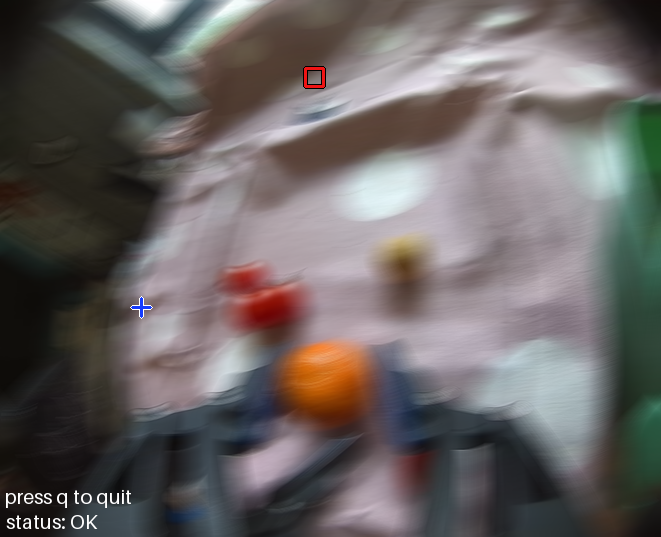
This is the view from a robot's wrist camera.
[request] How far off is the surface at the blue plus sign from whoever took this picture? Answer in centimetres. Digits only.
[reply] 34.5
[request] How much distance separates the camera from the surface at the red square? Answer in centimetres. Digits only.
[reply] 32.9
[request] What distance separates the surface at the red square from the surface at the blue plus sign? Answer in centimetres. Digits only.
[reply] 48.8
